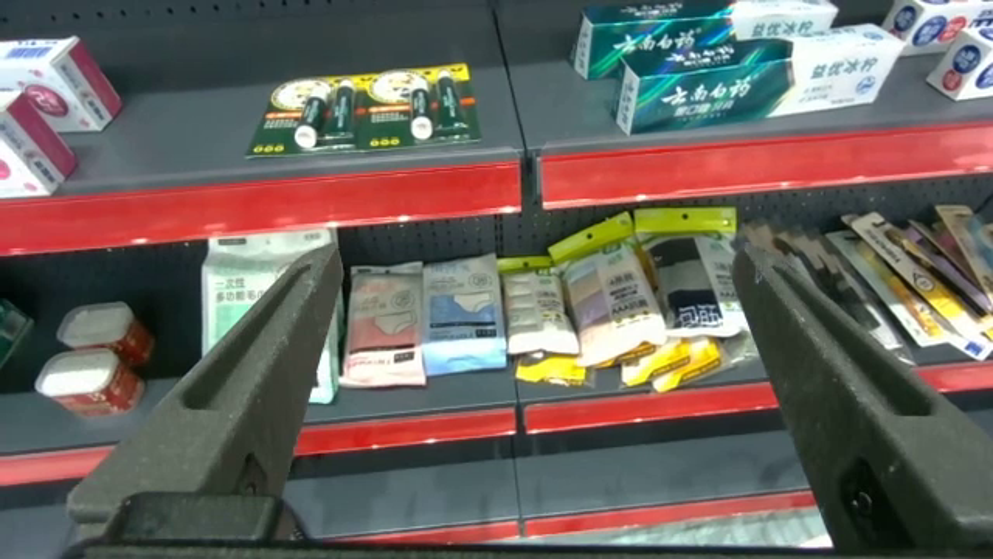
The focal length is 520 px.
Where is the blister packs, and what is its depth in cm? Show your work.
Location: (365, 107)
Edge pixels: (261, 121), (476, 101)
Apparent size = √((476 - 261)² + (121 - 101)²) = 216 px
Physical size ≈ 17.9 cm
Depth = focal length · physical size / apparent size = 520 · 17.9 / 216 = 43.1 cm
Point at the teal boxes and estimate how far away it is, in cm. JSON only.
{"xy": [714, 62], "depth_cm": 37.6}
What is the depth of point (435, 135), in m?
0.401
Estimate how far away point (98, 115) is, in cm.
42.6
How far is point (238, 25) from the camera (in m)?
0.567
